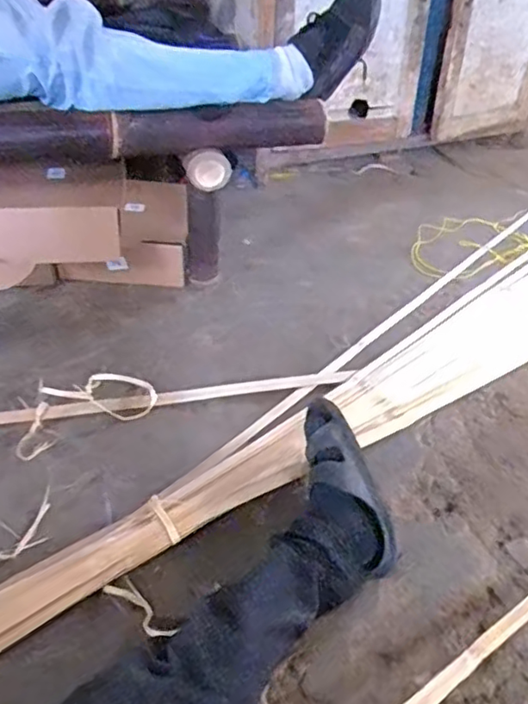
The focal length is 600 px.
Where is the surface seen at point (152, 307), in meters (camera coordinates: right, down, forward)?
(-0.223, -0.092, 1.234)

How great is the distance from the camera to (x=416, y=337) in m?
1.139

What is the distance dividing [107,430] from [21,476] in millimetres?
137

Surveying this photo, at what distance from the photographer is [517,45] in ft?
5.060

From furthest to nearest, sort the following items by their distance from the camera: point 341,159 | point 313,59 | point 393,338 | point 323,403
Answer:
point 341,159, point 393,338, point 313,59, point 323,403

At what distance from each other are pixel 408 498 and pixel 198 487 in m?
0.304

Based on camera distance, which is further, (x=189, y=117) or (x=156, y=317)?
(x=156, y=317)

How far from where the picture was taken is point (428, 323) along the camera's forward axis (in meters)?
1.177

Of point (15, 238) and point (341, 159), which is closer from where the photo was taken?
point (15, 238)

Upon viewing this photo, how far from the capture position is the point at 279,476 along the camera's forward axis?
0.903m

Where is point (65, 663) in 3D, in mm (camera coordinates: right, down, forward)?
(-222, 350, 732)

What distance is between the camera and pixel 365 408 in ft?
3.256

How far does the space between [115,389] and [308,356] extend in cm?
38.0

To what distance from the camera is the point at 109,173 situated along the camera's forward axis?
1186 millimetres

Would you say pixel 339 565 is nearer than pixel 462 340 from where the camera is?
Yes

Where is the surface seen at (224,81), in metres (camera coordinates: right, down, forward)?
(-0.069, -0.476, 1.040)

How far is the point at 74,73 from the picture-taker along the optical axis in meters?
0.946

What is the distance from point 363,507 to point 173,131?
725mm

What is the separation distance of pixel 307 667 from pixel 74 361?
0.669m

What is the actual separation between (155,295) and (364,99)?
763 millimetres

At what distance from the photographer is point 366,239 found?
1502mm

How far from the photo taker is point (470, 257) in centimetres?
134.1

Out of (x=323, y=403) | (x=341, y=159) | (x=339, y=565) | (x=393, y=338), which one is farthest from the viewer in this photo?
(x=341, y=159)
